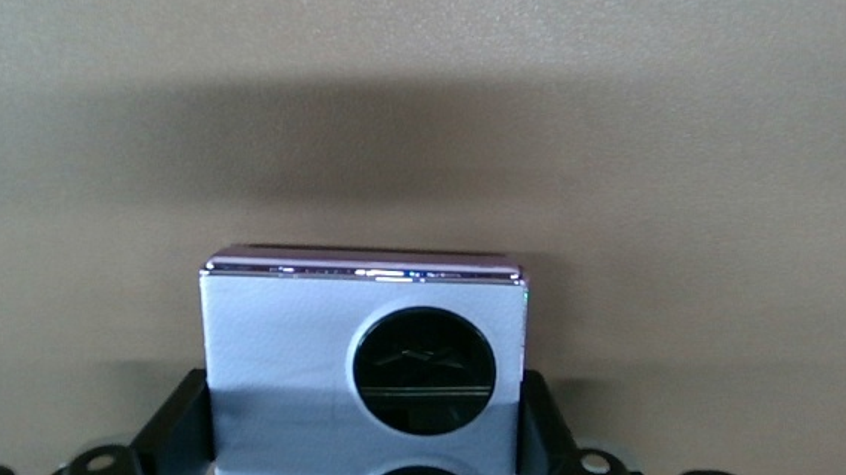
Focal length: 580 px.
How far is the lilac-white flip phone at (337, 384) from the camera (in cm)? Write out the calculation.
Physical span ≈ 7.1 cm
Edges: (209, 384), (519, 384)
Span in the image = 519 - 209 = 310 px
Depth = focal length × physical span / span in the image = 580 × 7.1 / 310 = 13.3 cm
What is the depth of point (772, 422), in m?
0.143
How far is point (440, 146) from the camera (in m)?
0.135
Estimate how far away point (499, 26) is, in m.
0.129
